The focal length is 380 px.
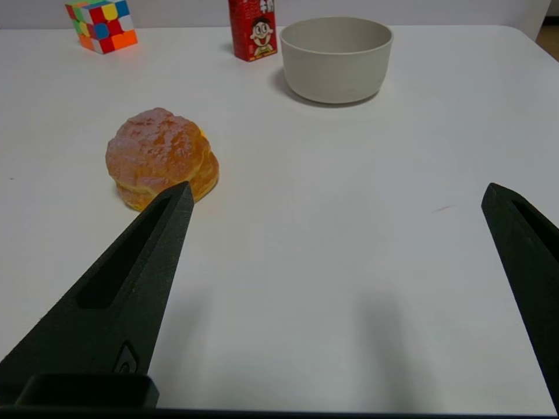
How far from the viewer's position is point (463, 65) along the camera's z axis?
1.543ft

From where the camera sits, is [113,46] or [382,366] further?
[113,46]

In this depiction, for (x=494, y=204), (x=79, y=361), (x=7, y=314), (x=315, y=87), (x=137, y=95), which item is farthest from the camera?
(x=137, y=95)

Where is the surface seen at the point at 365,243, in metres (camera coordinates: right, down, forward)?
(0.057, 0.022, 0.247)

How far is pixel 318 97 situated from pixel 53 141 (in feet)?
0.853

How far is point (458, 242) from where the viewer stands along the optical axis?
0.242 metres

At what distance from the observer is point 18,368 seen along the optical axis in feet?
0.223

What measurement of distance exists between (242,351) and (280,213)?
108 mm

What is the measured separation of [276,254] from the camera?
0.802ft

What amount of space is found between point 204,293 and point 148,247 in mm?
133

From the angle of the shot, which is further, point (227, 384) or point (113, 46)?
point (113, 46)

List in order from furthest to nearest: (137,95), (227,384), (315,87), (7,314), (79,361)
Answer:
(137,95) > (315,87) > (7,314) > (227,384) > (79,361)

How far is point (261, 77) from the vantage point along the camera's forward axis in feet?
1.538

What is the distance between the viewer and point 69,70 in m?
0.510

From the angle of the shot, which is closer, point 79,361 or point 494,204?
point 79,361

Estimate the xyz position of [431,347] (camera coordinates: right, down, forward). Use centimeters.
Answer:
(7.8, 7.1, 18.9)

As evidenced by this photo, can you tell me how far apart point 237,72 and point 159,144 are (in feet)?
0.885

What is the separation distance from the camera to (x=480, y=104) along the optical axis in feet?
1.274

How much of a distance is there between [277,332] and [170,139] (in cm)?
13.8

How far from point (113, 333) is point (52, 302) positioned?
18.2 cm

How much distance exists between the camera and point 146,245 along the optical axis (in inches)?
3.89

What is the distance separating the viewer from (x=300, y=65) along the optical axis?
378mm

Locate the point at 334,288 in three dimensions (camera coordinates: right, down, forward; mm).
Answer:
(32, 47, 220)
